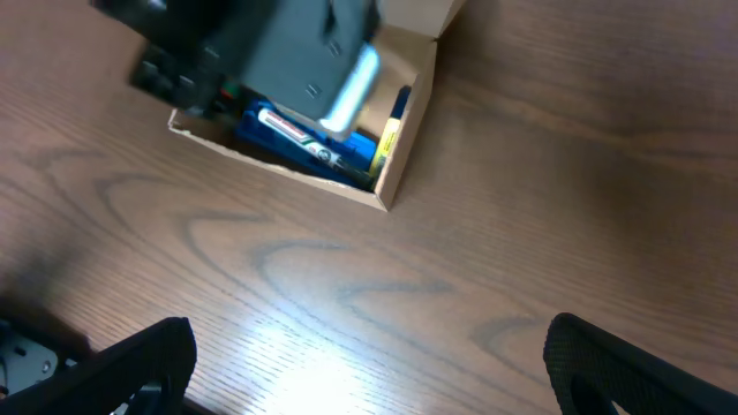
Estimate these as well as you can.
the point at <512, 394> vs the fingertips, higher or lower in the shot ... lower
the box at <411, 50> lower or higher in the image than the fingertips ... higher
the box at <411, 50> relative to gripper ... right by 0.038 m; up by 0.060 m; forward by 0.282 m
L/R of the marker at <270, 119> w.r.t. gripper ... left
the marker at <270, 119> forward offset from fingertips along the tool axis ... 0.299 m
